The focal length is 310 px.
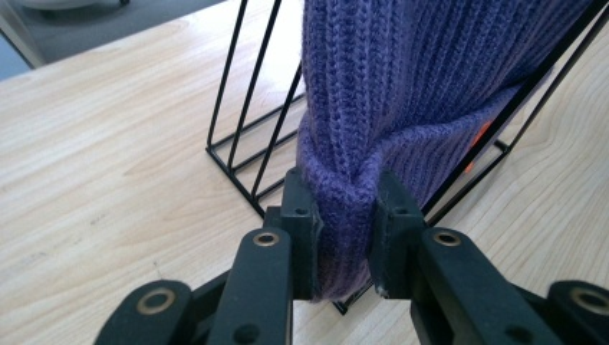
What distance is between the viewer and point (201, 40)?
341 mm

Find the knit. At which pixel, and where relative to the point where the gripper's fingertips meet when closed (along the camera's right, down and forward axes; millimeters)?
(374,108), offset (9, -24, -31)

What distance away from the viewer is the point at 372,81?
0.259 feet

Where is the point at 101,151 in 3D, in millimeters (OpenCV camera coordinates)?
(-166, -17, 252)

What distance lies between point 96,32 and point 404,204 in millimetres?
1709

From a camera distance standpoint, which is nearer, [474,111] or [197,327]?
[197,327]

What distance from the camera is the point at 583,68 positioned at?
1.045 ft

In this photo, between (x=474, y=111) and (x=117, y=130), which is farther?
(x=117, y=130)

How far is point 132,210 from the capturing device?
0.22 metres

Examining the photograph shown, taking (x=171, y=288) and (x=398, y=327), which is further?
(x=398, y=327)

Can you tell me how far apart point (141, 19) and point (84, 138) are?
1.46 meters

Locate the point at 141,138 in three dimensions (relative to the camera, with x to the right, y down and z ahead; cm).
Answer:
(-13.7, -2.9, 26.0)

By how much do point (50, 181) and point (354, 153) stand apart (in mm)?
256

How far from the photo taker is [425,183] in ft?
0.45

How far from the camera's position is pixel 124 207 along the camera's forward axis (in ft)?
0.73

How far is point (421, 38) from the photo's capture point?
0.289ft

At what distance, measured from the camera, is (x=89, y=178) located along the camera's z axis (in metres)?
0.24

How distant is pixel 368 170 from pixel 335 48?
33mm
